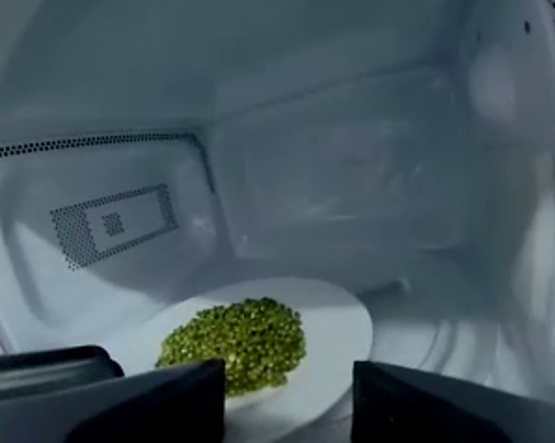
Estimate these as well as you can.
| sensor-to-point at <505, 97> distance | 91 millimeters |
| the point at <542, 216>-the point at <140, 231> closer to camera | The point at <542, 216> |
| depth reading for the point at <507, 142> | 101 millimeters |
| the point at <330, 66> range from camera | 207 millimeters |
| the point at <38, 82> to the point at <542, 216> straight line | 221 millimeters |
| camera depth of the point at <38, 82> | 105 millimeters |
